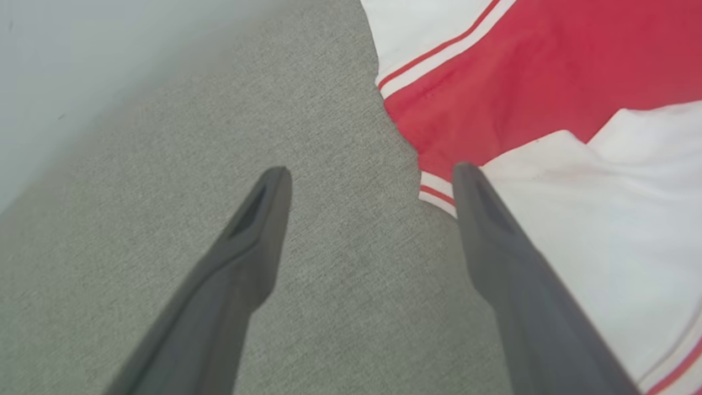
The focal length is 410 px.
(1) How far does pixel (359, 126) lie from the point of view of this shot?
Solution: Its depth is about 26.5cm.
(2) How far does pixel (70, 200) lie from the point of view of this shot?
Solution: Its depth is about 35.4cm.
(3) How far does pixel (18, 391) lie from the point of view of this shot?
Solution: Its depth is about 30.5cm.
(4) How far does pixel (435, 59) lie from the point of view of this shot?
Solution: Its depth is about 25.3cm.
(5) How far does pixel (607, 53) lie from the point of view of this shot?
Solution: Its depth is about 21.7cm.
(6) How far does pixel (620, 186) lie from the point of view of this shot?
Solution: Its depth is about 18.8cm.
